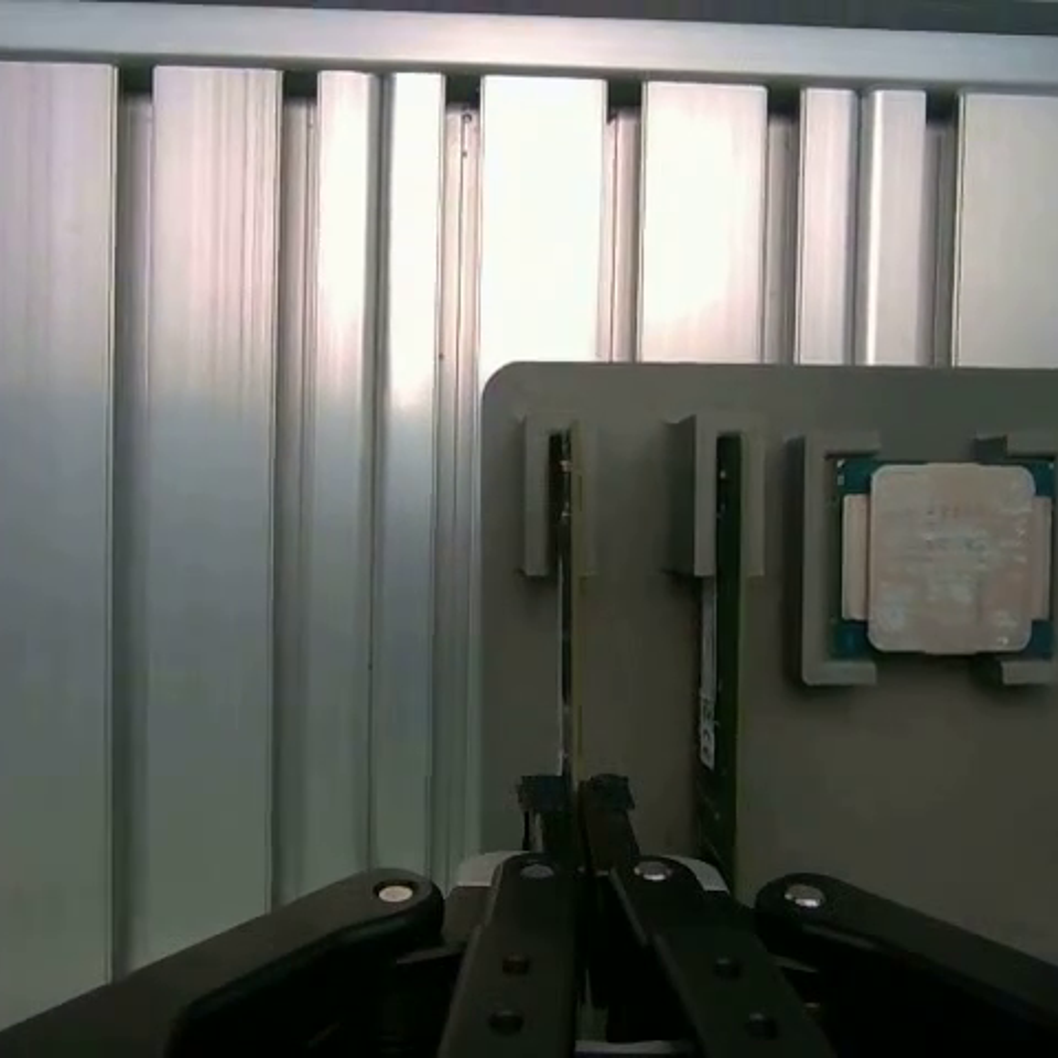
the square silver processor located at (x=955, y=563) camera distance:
0.20 metres
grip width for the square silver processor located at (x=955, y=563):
0.04 metres
